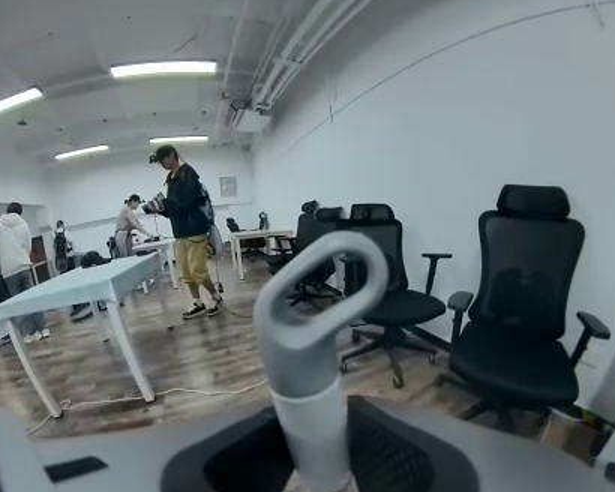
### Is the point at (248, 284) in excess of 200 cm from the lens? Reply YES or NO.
YES

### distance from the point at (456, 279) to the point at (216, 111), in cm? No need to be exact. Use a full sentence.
The distance separating the point at (456, 279) and the point at (216, 111) is roughly 545 cm.

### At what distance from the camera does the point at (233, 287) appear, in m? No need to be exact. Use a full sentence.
From where the picture was taken, the point at (233, 287) is about 3.34 m away.

